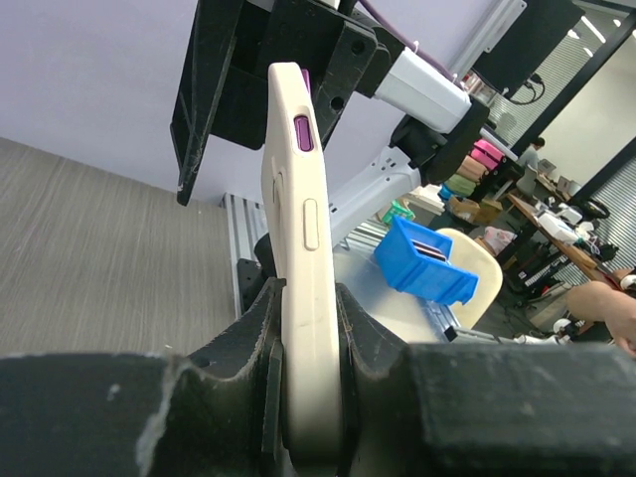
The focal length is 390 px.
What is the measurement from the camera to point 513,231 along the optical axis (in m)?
4.286

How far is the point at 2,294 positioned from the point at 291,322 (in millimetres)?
491

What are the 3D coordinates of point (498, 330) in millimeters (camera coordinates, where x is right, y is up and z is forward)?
(1457, -729, 3150)

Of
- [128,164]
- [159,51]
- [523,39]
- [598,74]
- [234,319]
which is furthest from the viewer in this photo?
[598,74]

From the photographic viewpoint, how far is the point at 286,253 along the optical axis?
9.8 cm

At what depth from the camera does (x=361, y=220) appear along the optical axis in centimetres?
55.6

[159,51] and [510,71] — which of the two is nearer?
[159,51]

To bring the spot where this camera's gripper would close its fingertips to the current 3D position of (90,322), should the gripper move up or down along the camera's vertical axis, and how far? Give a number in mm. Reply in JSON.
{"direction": "down", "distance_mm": 79}

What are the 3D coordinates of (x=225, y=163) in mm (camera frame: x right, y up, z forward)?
(-191, 157, 794)

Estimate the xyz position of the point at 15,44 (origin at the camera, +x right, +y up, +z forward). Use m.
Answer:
(-0.454, 0.294, 0.579)

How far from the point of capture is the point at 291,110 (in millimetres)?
126

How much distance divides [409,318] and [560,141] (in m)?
4.867

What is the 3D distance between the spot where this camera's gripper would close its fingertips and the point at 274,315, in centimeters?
4.4

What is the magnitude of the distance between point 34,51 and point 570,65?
5074mm

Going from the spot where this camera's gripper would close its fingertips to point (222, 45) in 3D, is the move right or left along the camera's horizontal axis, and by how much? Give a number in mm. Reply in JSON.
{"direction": "left", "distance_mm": 48}

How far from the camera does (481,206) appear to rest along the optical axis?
13.879 ft

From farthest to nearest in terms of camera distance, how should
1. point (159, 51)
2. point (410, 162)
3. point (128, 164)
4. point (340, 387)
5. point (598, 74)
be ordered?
point (598, 74)
point (128, 164)
point (159, 51)
point (410, 162)
point (340, 387)

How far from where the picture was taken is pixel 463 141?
19.94 inches

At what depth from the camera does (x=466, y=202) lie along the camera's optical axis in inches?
150.38

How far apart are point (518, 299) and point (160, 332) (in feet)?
13.461

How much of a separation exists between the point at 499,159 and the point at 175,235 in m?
4.523

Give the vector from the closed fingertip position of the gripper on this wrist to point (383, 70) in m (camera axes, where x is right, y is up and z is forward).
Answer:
(0.060, 0.169, 0.195)

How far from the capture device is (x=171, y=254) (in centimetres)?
61.7

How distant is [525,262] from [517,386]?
14.401 ft

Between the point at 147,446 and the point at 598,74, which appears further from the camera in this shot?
the point at 598,74

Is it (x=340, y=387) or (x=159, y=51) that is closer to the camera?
(x=340, y=387)

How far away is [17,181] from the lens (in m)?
0.565
